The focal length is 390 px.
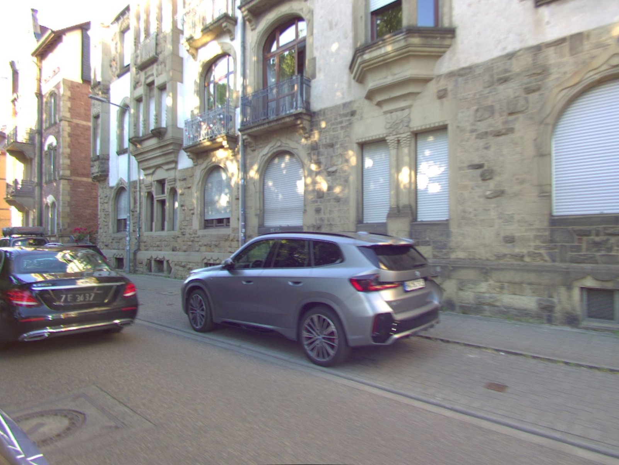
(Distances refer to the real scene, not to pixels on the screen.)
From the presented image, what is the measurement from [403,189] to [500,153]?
207cm

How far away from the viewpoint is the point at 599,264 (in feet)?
19.6

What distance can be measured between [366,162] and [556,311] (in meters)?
4.89

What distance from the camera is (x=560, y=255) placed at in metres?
6.37

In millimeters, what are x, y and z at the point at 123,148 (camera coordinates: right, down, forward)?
(-8820, -3871, 18321)

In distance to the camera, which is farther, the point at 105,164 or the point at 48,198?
the point at 48,198

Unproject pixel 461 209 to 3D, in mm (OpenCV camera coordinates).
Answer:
(2925, -435, 7415)

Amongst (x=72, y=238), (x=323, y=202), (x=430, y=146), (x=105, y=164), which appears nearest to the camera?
(x=430, y=146)

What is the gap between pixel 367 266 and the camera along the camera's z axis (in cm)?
439

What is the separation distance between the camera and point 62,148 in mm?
23706

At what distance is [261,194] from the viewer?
11.6 metres

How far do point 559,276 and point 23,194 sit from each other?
31202 mm

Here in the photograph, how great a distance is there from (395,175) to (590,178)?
3483 millimetres

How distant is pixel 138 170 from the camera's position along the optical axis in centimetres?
1665

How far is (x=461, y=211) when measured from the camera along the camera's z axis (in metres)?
7.45

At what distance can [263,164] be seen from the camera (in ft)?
37.2

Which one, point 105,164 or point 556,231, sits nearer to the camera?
point 556,231

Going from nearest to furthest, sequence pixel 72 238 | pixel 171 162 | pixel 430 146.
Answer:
pixel 430 146
pixel 171 162
pixel 72 238

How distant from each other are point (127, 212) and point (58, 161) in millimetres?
11198

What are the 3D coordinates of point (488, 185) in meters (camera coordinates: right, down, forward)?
(3.31, -0.84, 7.12)

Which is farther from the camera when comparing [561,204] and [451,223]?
[451,223]

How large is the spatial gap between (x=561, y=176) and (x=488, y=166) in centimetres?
115

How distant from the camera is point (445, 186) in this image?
792cm
